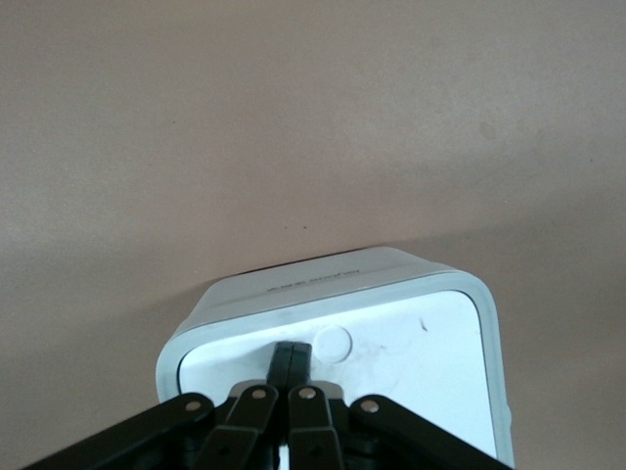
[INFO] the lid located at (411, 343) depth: 16 cm.
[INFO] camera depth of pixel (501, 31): 26 cm.
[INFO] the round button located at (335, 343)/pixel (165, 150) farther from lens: Pixel (165, 150).
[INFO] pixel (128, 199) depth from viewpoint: 25 cm.
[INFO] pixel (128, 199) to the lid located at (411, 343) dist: 20 cm.
